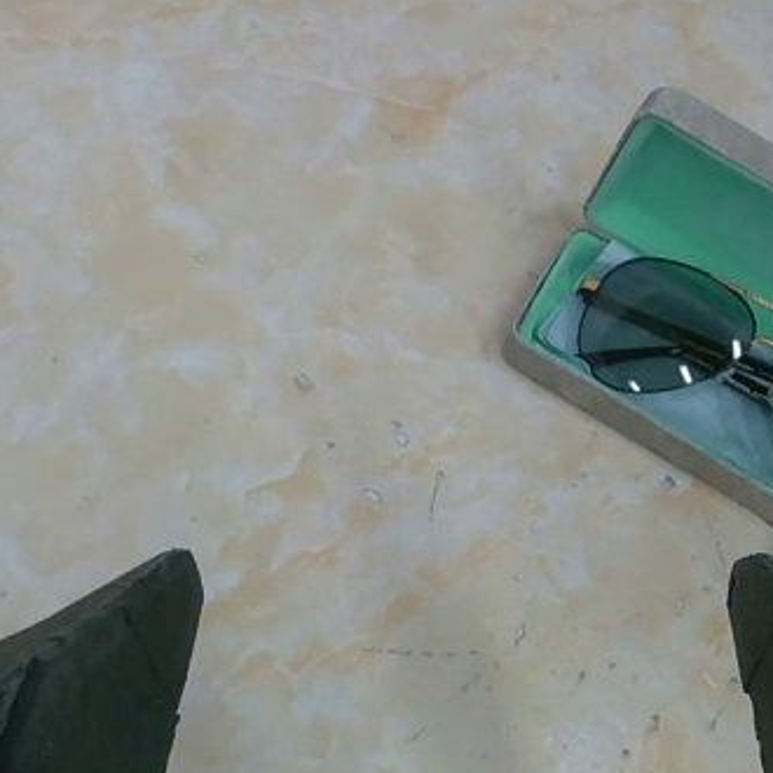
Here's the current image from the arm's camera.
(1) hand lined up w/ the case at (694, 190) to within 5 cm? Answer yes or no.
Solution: No
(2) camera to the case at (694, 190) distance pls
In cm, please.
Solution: In camera coordinates, the case at (694, 190) has a depth of 31.8 cm.
